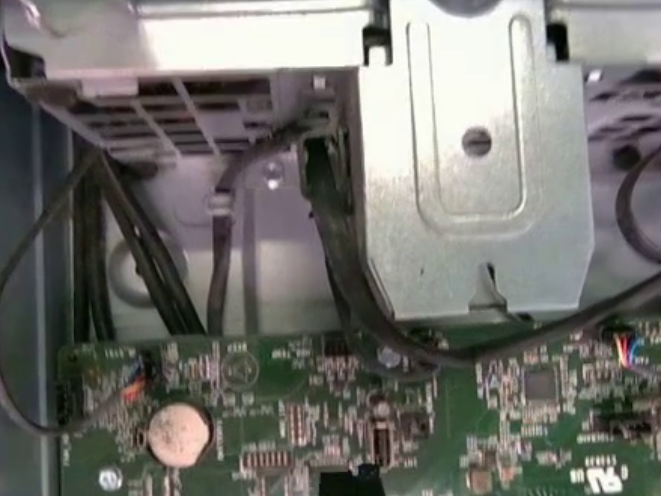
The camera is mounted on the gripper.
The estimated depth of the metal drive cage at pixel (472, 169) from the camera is 12.5 cm.
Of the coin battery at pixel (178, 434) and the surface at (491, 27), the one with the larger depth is the coin battery at pixel (178, 434).
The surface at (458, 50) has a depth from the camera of 12.7 cm.
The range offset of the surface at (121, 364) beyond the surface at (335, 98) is 5.4 cm.
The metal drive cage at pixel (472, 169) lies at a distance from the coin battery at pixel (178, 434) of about 12.8 cm.
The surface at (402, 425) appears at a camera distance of 20.2 cm.
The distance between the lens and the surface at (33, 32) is 12.2 cm.
